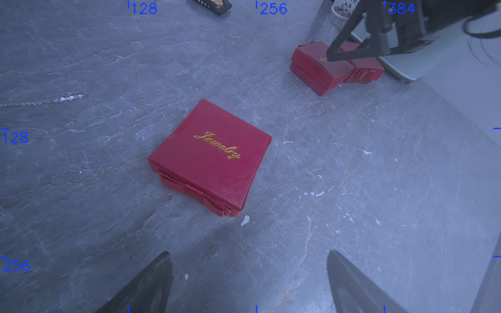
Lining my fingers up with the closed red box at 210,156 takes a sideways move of 3.4 cm left.
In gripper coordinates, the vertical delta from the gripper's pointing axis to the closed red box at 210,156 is 1.9 cm up.
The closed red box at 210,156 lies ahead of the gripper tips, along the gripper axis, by 7.7 cm.
